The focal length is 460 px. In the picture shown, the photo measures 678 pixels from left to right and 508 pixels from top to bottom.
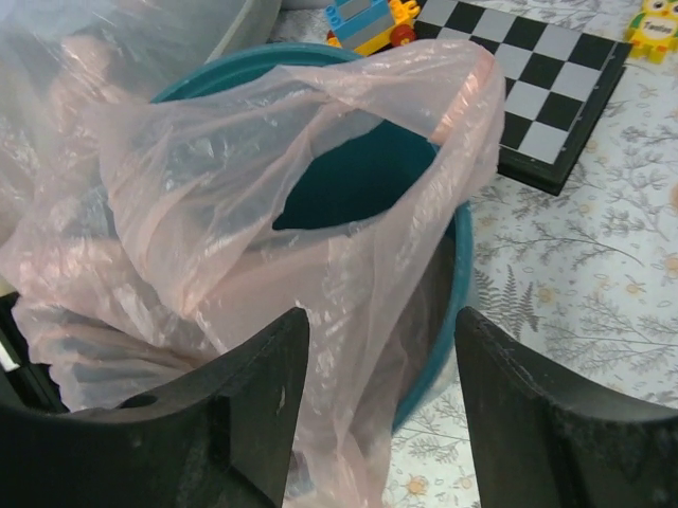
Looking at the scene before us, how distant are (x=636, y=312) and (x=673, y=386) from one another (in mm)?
70

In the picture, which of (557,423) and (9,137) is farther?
(9,137)

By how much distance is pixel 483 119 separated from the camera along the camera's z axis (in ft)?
0.593

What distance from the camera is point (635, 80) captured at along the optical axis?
443 mm

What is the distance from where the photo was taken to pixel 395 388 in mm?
192

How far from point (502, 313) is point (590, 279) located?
89 millimetres

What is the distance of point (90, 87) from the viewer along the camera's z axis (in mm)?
426

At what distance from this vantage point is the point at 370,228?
19.7cm

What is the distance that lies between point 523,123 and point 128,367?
39.9 centimetres

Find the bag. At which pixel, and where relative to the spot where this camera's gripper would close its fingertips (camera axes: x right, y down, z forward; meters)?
[247, 181], offset (-0.050, -0.049, 0.041)

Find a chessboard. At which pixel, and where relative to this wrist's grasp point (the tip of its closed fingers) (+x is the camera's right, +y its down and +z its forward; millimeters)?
[539, 86], offset (188, -189, 296)

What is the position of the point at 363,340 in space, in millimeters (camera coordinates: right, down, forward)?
(11, 36, 189)

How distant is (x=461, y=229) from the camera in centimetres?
20.9

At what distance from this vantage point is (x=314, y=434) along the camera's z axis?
7.17 inches

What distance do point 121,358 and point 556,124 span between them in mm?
414

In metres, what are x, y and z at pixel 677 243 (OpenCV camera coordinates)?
(0.314, -0.009, 0.393)

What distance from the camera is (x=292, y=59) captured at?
0.260 metres

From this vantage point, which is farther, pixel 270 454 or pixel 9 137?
pixel 9 137

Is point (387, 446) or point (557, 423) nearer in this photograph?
point (557, 423)
